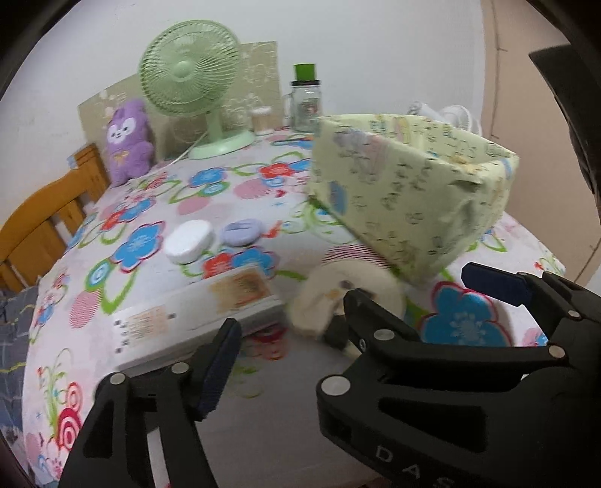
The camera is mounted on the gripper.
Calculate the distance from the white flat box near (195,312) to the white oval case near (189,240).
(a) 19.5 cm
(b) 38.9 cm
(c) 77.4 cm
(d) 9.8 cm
d

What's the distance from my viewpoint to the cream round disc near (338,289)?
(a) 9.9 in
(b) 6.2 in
b

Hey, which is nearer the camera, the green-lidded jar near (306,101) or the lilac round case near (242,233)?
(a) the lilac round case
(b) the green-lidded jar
a

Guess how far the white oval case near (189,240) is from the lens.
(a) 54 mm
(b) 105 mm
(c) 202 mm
c

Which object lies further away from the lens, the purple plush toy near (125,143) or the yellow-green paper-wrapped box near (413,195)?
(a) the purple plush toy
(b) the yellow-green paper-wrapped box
a

